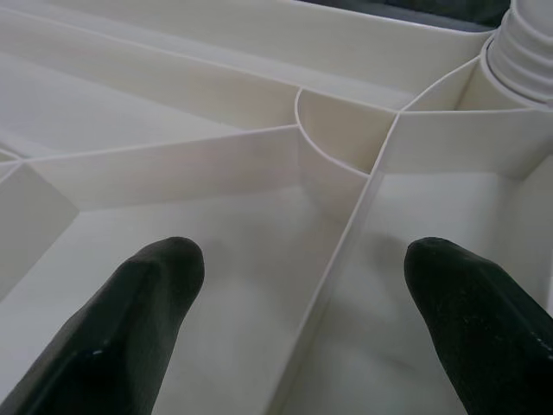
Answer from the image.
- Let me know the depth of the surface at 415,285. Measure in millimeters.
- That's 97mm.
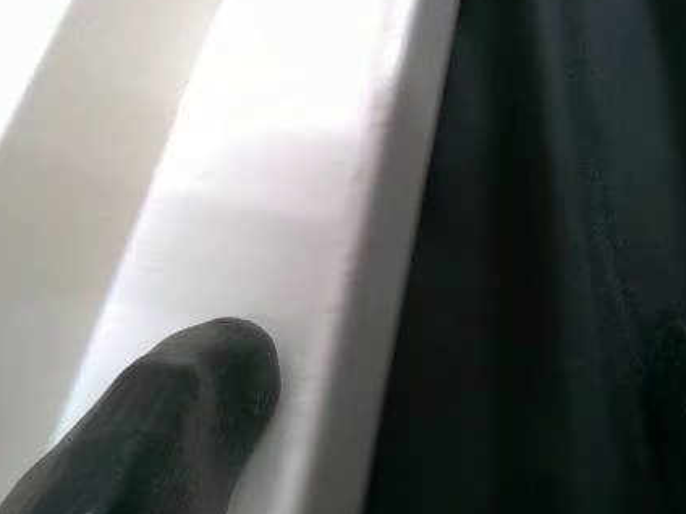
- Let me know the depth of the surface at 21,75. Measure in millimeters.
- That's 131mm.
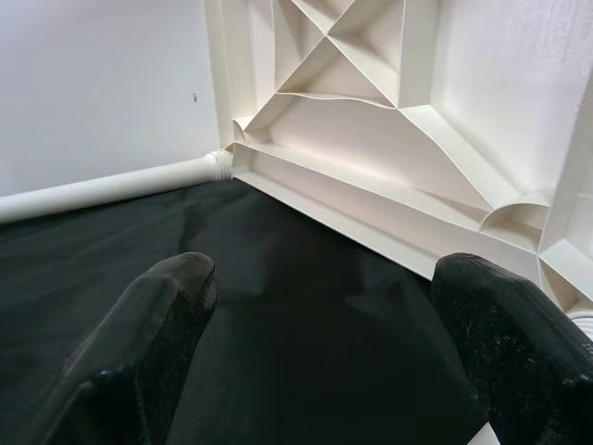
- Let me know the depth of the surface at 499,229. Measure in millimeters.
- That's 254mm.
